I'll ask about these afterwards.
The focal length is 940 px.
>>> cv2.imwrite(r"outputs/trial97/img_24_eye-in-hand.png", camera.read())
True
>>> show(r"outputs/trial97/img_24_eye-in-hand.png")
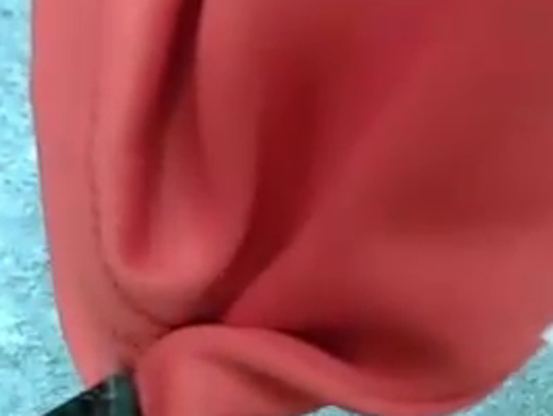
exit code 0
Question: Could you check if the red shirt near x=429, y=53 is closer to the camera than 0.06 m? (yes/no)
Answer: No

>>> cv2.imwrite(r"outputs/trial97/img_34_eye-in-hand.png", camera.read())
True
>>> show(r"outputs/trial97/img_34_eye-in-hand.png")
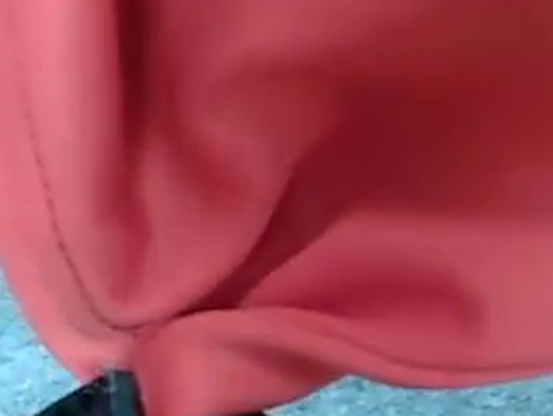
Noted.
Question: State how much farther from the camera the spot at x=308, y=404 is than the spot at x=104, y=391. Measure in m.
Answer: 0.040

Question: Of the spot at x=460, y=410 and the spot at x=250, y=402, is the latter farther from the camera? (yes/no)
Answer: No

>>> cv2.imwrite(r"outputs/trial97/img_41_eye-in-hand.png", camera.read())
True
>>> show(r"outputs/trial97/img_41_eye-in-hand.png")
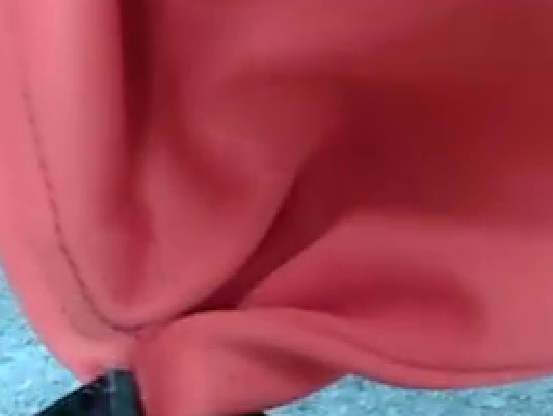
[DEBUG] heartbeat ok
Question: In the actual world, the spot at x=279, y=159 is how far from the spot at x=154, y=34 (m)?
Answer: 0.024

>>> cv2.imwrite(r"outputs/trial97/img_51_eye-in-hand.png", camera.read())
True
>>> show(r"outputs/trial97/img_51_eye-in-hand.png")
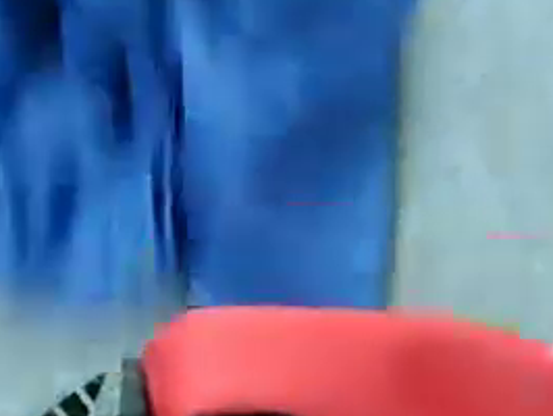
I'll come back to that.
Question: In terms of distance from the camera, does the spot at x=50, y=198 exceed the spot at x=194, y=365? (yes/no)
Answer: Yes

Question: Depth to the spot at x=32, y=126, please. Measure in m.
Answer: 0.287

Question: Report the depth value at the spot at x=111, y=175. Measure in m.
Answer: 0.282

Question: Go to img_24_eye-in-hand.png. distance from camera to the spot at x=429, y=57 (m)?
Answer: 0.122

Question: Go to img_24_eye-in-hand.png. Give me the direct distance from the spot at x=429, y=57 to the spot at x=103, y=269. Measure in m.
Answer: 0.052

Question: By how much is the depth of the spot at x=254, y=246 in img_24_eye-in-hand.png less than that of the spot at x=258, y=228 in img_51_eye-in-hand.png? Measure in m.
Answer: 0.130

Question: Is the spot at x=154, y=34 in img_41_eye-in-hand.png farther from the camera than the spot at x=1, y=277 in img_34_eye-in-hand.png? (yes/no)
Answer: No

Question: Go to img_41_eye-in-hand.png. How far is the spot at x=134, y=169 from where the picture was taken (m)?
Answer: 0.121

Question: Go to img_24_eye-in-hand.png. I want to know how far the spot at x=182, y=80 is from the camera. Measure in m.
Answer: 0.119

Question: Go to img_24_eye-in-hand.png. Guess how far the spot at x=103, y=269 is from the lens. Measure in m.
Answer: 0.130

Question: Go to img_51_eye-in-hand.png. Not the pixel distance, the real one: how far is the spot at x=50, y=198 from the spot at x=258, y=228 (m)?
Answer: 0.068

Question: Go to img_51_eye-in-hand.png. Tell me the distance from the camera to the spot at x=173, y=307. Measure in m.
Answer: 0.269

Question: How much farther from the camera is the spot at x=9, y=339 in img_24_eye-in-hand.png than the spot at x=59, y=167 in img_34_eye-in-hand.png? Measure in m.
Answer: 0.037

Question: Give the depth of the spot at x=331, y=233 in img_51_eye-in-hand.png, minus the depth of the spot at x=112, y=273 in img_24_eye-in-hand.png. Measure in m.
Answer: 0.142

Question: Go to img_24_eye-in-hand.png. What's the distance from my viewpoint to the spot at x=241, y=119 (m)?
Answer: 0.122

